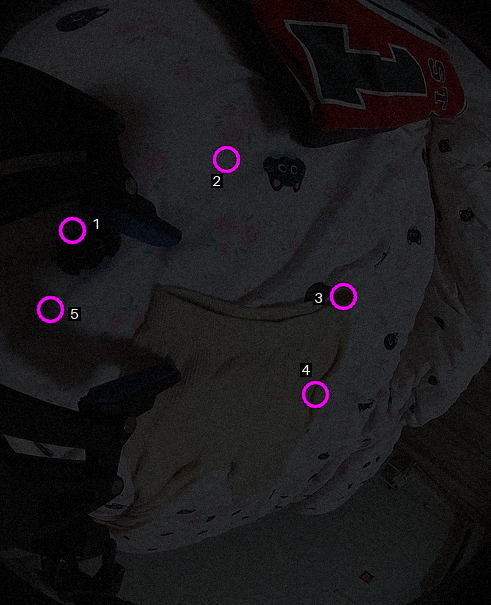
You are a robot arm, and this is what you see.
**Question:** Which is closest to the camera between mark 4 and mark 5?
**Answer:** mark 5

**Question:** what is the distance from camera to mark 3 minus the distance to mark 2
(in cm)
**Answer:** 9.8

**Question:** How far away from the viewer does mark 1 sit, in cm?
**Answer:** 8.2

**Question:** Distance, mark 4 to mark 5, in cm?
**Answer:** 28.0

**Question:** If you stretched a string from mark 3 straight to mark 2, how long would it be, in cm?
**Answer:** 16.2

